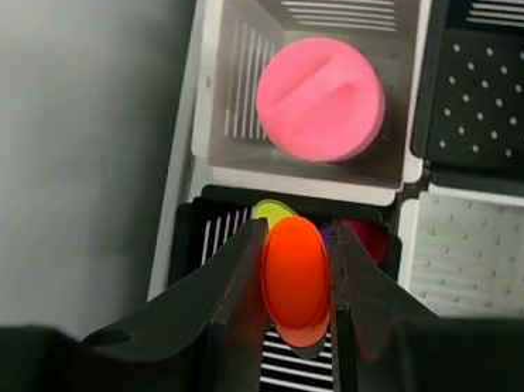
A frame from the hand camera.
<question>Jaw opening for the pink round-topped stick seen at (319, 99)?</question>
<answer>42 millimetres</answer>
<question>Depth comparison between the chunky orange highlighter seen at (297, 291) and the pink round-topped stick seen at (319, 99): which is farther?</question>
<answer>the pink round-topped stick</answer>
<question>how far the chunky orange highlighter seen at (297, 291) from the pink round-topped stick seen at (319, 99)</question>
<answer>69 millimetres</answer>
